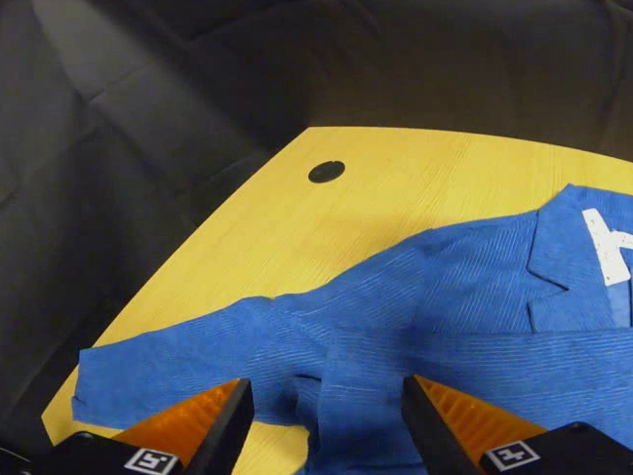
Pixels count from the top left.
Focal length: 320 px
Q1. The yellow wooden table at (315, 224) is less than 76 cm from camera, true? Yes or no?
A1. yes

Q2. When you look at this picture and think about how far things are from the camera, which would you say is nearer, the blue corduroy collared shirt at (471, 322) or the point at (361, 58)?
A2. the blue corduroy collared shirt at (471, 322)

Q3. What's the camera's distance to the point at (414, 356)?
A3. 20.1 cm

